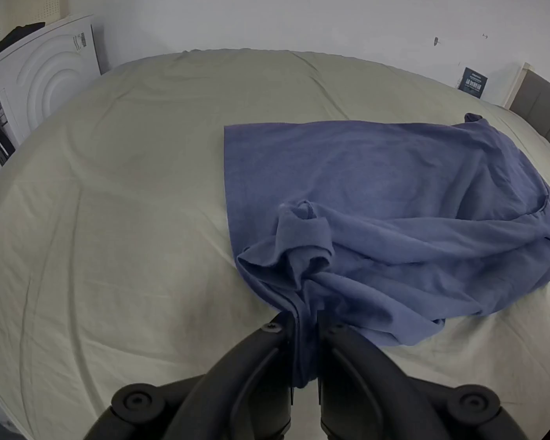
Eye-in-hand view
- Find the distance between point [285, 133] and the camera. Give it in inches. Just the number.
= 9.9
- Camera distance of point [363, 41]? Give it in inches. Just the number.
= 27.2
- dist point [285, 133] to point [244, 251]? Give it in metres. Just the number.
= 0.155
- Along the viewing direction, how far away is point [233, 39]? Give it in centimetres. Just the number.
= 74.1
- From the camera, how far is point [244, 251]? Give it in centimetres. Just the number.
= 16.5
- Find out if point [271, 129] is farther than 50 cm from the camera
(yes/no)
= No.
